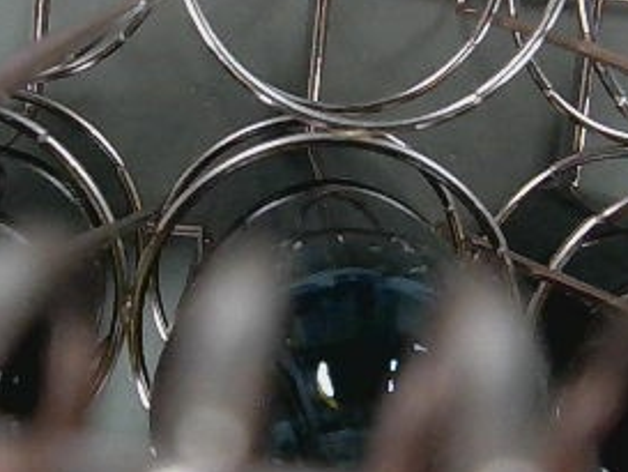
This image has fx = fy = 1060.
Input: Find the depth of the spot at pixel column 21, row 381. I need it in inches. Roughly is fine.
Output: Approximately 7 in.
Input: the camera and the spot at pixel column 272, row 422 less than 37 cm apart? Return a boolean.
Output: True
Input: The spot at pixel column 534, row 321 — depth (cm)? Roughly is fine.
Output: I'd say 22 cm.
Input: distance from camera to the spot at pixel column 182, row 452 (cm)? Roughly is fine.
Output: Roughly 12 cm.
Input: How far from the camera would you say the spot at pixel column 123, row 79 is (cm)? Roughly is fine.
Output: It's about 33 cm away.
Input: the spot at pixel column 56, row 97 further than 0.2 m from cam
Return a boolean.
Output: True
